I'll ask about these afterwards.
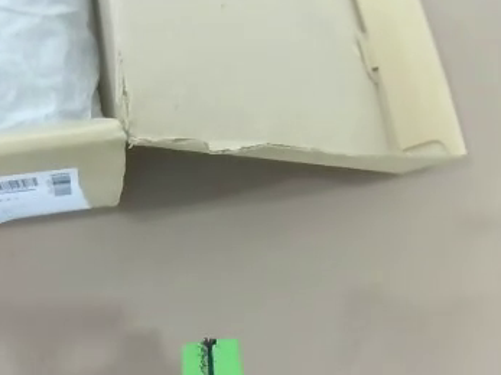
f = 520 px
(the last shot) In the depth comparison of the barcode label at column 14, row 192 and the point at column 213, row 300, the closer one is the barcode label at column 14, row 192.
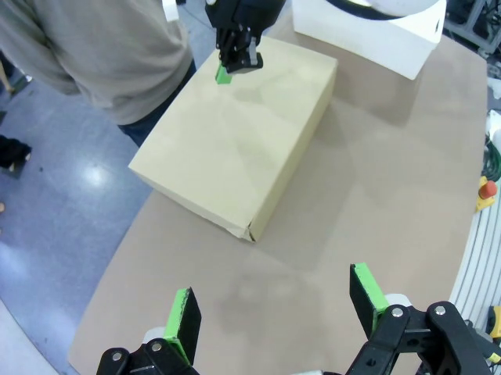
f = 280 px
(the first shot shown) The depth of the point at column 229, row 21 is 22.3 centimetres.
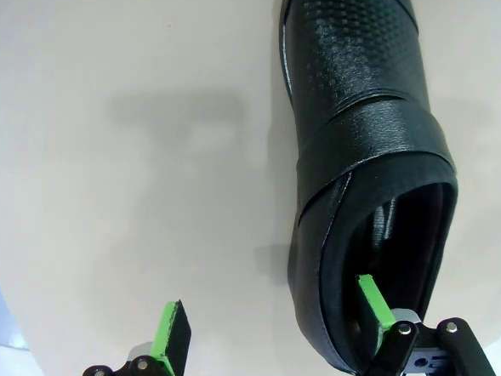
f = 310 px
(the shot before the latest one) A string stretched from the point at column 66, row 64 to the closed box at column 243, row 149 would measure 37.9 centimetres.
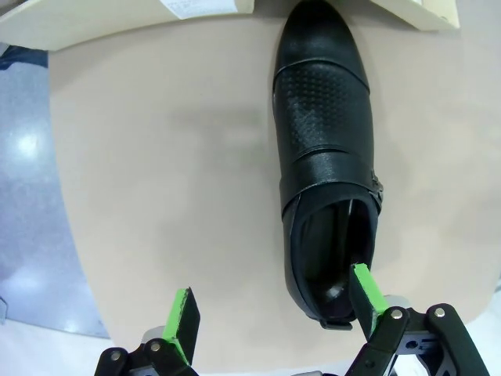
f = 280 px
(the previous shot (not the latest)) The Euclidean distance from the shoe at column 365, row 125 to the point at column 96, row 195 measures 16.0 centimetres.
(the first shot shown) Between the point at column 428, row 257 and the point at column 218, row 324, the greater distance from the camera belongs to the point at column 428, row 257.
